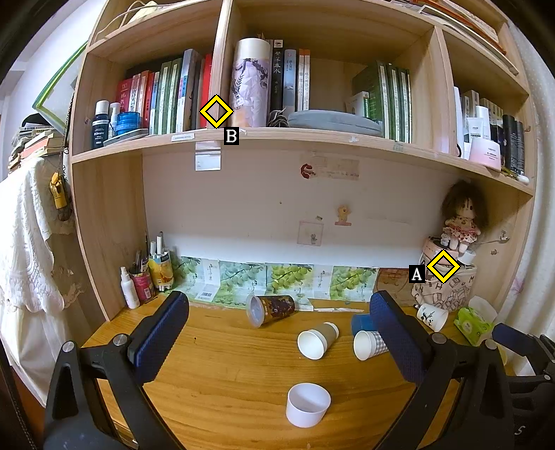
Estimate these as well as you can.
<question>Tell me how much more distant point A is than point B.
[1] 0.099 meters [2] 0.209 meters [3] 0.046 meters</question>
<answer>2</answer>
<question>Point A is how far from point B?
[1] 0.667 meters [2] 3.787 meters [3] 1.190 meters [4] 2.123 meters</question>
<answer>1</answer>
